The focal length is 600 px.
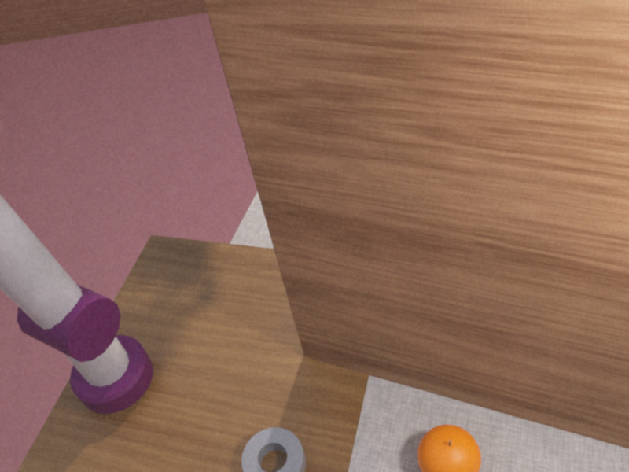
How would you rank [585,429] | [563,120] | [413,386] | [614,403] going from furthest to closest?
[413,386]
[585,429]
[614,403]
[563,120]

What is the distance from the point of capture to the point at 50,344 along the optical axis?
623mm

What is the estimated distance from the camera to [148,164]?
2.513 m

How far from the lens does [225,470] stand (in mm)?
653

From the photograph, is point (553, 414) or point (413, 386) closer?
point (553, 414)

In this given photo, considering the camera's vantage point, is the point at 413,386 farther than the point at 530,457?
Yes

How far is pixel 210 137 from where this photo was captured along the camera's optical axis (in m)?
2.583

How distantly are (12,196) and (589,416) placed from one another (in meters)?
2.458

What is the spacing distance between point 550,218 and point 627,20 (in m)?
0.152

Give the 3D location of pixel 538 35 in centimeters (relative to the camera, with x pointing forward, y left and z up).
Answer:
(33.2, -12.4, 11.0)

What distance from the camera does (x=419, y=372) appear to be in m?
0.657

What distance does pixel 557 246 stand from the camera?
0.443m

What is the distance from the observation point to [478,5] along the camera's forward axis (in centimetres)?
33.2

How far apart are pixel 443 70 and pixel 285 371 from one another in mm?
456

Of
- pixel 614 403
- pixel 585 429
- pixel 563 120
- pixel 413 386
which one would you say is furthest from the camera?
pixel 413 386

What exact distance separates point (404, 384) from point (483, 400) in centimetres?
8.9

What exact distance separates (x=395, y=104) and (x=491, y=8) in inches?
3.60

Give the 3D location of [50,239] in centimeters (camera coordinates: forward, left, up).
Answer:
(228.8, 100.3, -1.3)

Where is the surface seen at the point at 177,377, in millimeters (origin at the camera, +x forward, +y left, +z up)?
(739, 169, -173)

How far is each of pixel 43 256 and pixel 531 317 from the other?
0.445m

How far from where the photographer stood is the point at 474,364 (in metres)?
0.603

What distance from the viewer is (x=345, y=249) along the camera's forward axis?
21.37 inches
